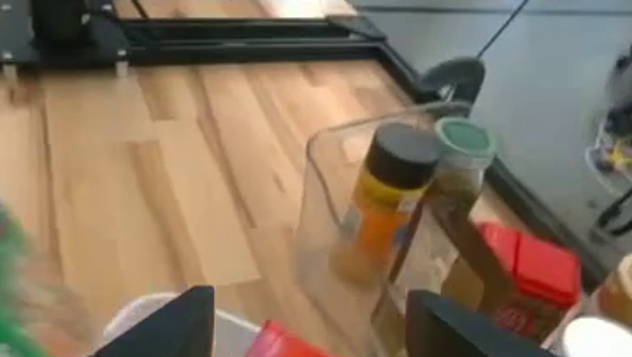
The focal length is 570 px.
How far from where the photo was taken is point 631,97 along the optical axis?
2.805 m

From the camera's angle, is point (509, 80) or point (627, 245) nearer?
point (627, 245)

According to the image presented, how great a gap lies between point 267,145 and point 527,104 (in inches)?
91.14

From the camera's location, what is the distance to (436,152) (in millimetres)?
370

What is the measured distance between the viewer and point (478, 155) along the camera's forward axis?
0.388 m

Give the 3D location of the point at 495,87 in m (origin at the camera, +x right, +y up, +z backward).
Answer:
(0.815, 0.414, -2.705)

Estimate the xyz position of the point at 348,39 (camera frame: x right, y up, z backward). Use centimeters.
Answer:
(3.8, 16.9, -71.2)

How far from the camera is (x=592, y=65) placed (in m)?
3.090

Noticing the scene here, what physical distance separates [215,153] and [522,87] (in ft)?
8.223

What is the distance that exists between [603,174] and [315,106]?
198.0 cm

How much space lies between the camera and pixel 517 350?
7.8cm

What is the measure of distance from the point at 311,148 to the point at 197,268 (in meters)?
0.124

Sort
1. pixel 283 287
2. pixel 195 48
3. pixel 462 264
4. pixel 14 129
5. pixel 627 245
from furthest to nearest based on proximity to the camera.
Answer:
pixel 627 245
pixel 195 48
pixel 14 129
pixel 283 287
pixel 462 264

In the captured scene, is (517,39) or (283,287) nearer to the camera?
(283,287)

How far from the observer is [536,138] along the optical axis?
2409 mm

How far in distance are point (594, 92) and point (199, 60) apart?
8.735 feet

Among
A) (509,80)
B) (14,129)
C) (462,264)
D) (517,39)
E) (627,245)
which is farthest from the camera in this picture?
(517,39)

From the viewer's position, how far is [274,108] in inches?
23.23

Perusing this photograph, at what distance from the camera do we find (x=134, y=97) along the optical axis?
553 millimetres

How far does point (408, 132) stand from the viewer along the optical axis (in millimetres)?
382

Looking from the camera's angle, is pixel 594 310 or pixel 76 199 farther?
pixel 76 199

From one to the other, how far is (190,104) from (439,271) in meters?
0.338

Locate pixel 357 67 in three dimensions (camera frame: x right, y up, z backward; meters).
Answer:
(0.047, 0.132, -0.697)
